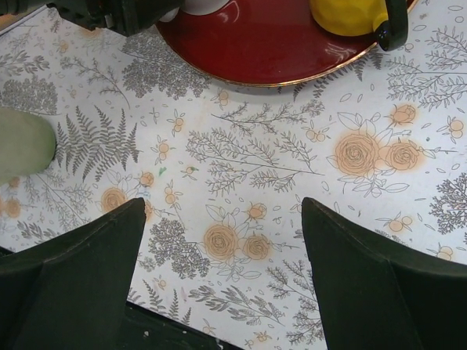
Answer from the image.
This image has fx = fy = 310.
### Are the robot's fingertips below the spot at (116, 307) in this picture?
no

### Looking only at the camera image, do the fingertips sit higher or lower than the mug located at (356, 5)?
lower

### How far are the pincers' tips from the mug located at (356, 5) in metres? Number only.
0.209

